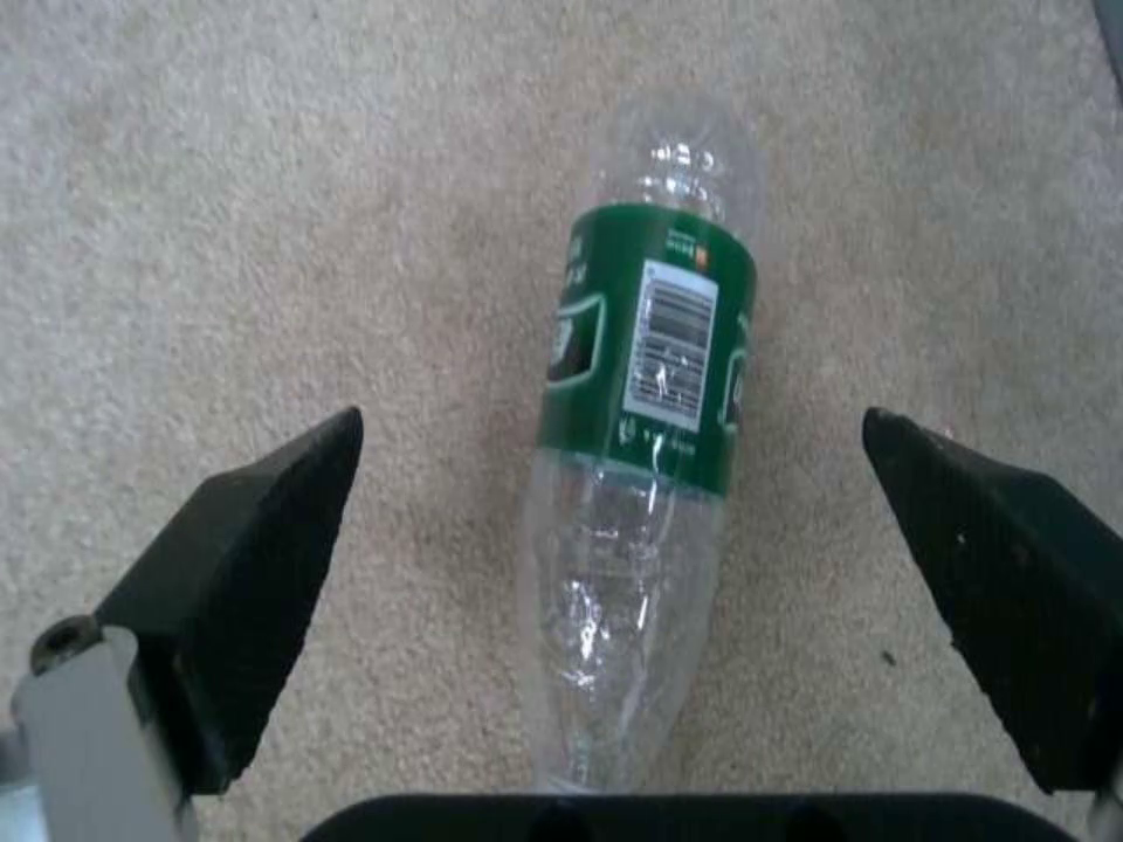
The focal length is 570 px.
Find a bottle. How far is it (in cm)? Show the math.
Pixel: (641, 401)
Opposite edges: (539, 432), (729, 458)
Size in the image = √((729 − 539)² + (458 − 432)²) = 192 px
True size ≈ 5.3 cm
Distance from the camera = focal length × true size / size in the image = 570 × 5.3 / 192 = 15.7 cm
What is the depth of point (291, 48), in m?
0.22
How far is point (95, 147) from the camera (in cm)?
20.6
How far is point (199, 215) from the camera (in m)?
0.21
